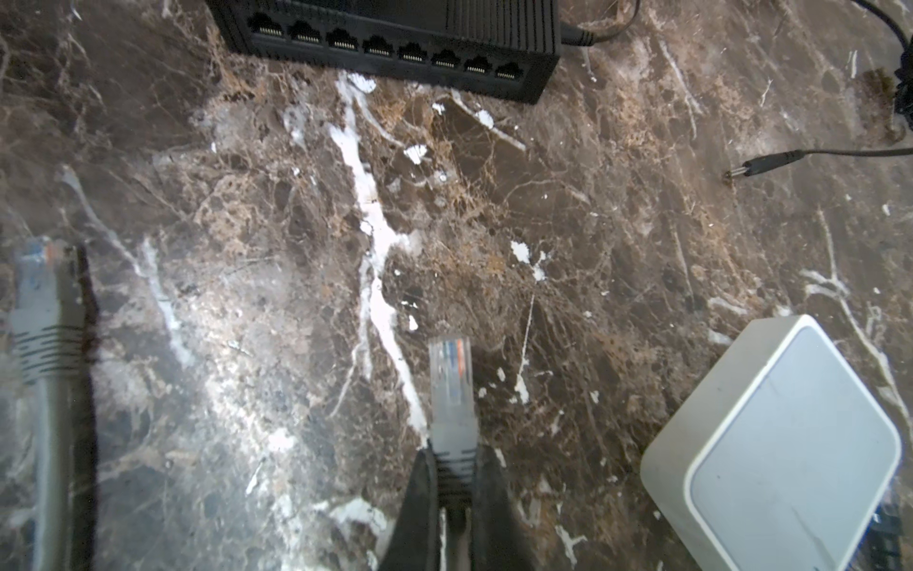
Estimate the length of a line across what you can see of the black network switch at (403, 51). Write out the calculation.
Physical span ≈ 13.9 cm
Edge pixels: (235, 51), (559, 51)
Apparent span = 559 - 235 = 324 px
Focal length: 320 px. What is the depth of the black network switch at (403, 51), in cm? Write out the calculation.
Distance = focal length * physical span / apparent span = 320 * 13.9 / 324 = 13.7 cm
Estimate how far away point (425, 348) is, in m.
0.129
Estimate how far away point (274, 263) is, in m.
0.124
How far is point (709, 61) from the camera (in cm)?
19.6
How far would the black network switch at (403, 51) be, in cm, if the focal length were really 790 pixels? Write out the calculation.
Distance = focal length * physical span / apparent span = 790 * 13.9 / 324 = 33.9 cm
